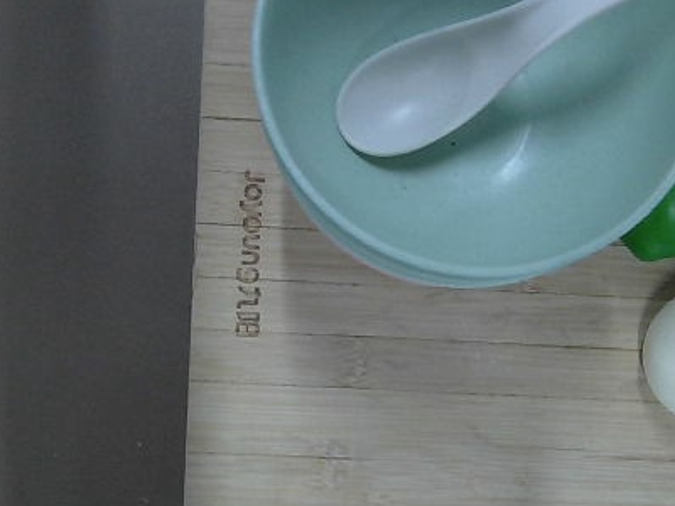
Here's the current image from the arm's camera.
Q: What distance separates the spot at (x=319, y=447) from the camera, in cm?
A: 33.1 centimeters
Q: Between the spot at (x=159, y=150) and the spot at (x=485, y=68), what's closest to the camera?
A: the spot at (x=485, y=68)
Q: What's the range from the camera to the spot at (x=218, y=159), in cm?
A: 33.3 centimeters
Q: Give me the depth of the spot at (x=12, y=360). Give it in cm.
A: 34.7 centimeters
